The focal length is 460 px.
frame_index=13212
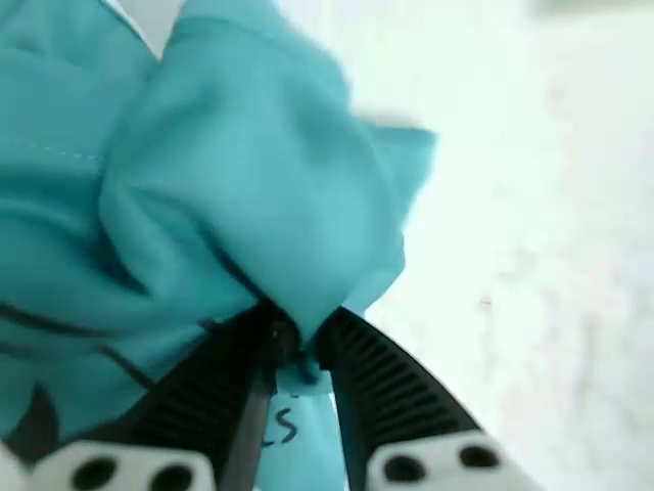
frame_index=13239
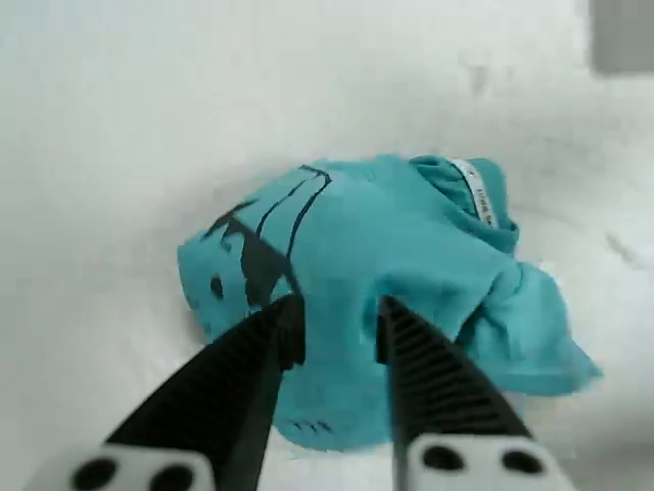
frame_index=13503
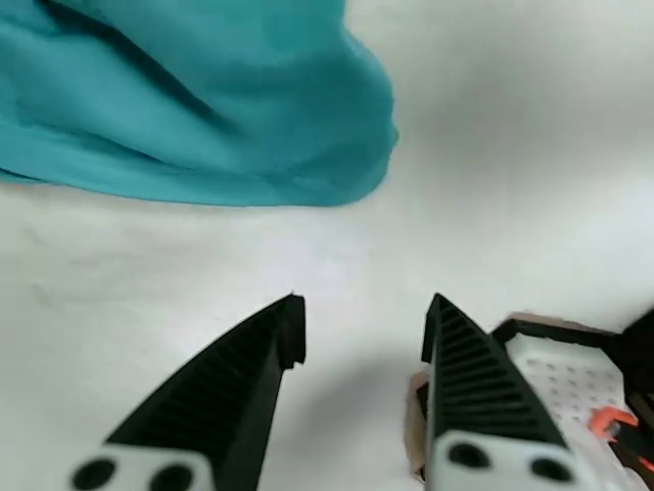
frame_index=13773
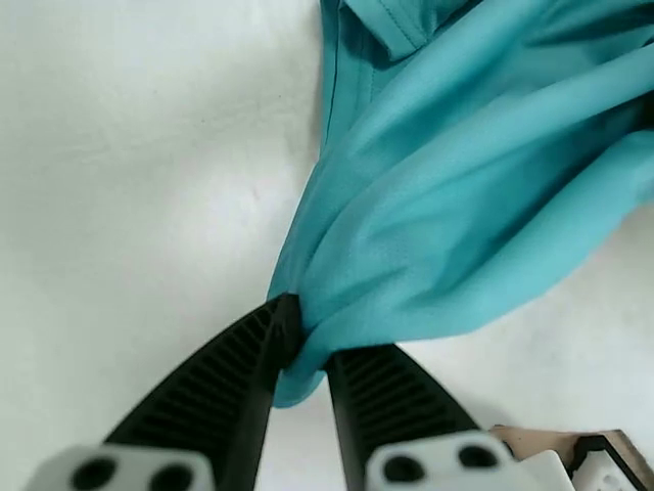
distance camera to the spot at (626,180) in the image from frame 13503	20.8 cm
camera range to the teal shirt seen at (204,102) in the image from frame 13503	19.2 cm
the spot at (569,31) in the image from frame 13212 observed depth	16.1 cm
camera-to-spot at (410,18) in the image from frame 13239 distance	27.1 cm
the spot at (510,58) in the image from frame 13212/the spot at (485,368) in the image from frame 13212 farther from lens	the spot at (485,368) in the image from frame 13212
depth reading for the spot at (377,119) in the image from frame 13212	17.3 cm
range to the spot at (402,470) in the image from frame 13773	7.5 cm
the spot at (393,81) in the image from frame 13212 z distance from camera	16.6 cm
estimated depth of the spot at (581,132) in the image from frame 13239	26.0 cm
